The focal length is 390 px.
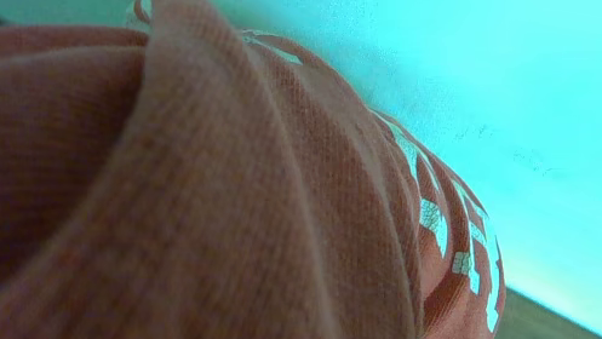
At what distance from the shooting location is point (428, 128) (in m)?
0.252

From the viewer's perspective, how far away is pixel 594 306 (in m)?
0.348

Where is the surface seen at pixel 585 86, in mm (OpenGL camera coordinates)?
(134, 39, -179)

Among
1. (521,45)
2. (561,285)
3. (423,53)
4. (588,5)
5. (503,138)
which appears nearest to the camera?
(588,5)

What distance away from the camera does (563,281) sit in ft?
1.099

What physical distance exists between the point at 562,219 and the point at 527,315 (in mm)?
168

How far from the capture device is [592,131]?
0.196 metres

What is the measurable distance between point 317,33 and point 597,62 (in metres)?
0.138

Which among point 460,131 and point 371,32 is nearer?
point 371,32

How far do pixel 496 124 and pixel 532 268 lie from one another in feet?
0.624

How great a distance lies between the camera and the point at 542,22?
16.5cm

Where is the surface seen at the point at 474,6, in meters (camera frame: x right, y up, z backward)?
(0.077, 0.072, -0.174)

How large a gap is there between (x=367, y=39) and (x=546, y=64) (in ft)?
0.293

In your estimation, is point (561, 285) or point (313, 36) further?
point (561, 285)

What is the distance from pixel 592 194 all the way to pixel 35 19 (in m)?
0.458

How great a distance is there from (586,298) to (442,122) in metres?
0.250

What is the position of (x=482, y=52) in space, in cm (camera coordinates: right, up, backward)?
(8.9, 5.7, -19.0)

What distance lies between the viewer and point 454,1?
0.176m

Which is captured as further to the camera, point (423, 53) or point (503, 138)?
point (503, 138)

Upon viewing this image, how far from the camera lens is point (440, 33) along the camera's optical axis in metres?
0.192

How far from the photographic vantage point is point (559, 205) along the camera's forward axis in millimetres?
255

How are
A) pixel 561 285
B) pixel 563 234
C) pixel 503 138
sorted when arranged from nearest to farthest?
pixel 503 138 → pixel 563 234 → pixel 561 285

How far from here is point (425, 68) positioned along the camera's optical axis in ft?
0.700
